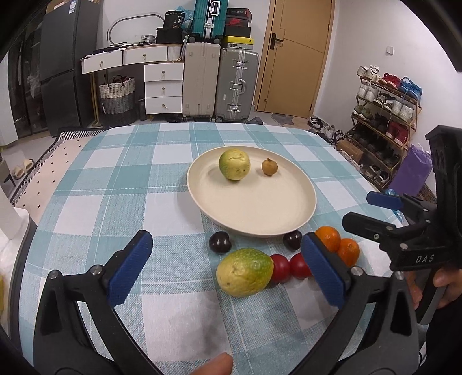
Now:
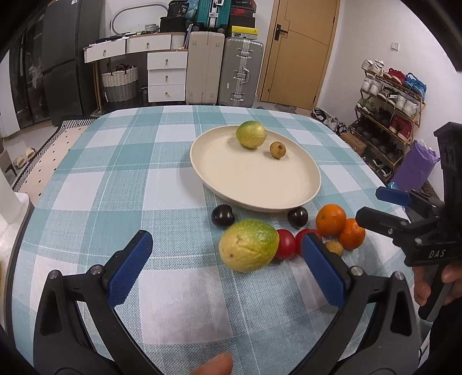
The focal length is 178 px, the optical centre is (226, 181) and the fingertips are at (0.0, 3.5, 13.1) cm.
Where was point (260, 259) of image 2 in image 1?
[254, 286]
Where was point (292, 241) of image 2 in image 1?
[286, 265]
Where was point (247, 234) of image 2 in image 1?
[243, 264]
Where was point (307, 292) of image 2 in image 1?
[302, 311]
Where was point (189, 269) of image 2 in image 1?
[189, 294]
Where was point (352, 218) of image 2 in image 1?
[346, 238]
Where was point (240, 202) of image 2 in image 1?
[236, 230]
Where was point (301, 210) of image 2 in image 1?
[296, 234]
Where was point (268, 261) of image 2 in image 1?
[263, 287]
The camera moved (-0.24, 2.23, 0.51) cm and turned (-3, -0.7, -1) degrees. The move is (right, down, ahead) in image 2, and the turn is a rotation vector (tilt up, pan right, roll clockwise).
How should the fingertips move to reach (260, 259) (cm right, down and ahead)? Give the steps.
In image 1: (254, 286)
Lens distortion: too large to triangulate
Estimated depth ~ 13.9 cm
Right of the camera ~ 2.9 cm
Down from the camera ~ 6.7 cm
Offset = (right, down, depth) - fingertips = (2.9, 6.7, 13.9) - (0.0, 3.5, 13.1) = (2.9, 3.2, 0.8) cm
Would the fingertips close on that exact spot? no
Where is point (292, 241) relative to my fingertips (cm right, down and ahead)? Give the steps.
In image 1: (286, 265)
Lens distortion: too large to triangulate
Estimated depth ~ 17.0 cm
Right of the camera ~ 7.0 cm
Down from the camera ~ 6.4 cm
Offset = (right, down, depth) - fingertips = (7.0, 6.4, 17.0) - (0.0, 3.5, 13.1) = (7.0, 2.9, 3.9) cm
Would the fingertips close on that exact spot? no
